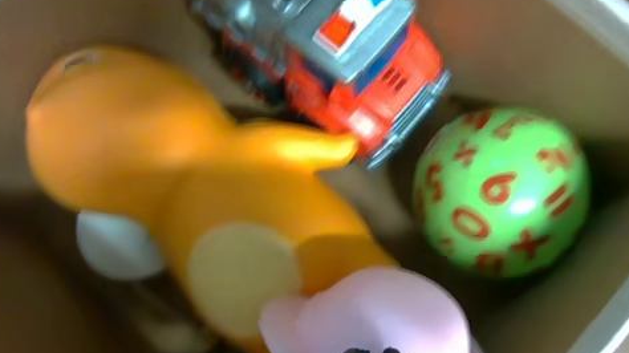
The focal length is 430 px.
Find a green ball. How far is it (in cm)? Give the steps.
Location: (502, 173)
Edge pixels: (413, 193), (588, 193)
Apparent size = 588 − 413 = 175 px
Actual size ≈ 6.3 cm
Depth = focal length × actual size / apparent size = 430 × 6.3 / 175 = 15.5 cm
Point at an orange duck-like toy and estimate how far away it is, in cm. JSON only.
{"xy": [145, 157], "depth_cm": 14.0}
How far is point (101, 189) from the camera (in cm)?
13.9
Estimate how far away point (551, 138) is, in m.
0.149
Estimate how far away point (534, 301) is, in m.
0.158
